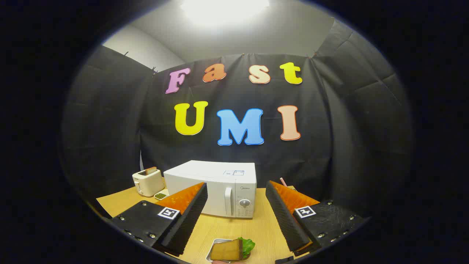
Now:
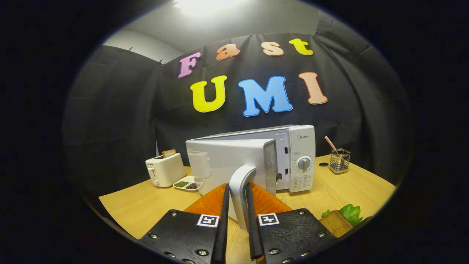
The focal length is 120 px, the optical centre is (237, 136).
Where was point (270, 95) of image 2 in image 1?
[245, 128]
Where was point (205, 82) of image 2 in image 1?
[188, 105]
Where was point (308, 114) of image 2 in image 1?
[277, 149]
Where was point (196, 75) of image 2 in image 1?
[182, 93]
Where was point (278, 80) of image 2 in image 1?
[255, 112]
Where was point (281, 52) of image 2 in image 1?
[267, 79]
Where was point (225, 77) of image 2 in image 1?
[206, 103]
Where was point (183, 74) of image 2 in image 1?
[170, 90]
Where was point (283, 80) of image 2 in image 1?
[260, 113]
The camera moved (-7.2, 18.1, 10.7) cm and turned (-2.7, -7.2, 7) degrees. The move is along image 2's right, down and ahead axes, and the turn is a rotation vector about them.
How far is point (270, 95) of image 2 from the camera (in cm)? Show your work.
Match in image 1: (245, 128)
Lens distortion: too large to triangulate
Depth ≈ 70.7 cm
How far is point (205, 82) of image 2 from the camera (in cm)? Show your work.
Match in image 1: (188, 105)
Lens distortion: too large to triangulate
Depth ≈ 82.0 cm
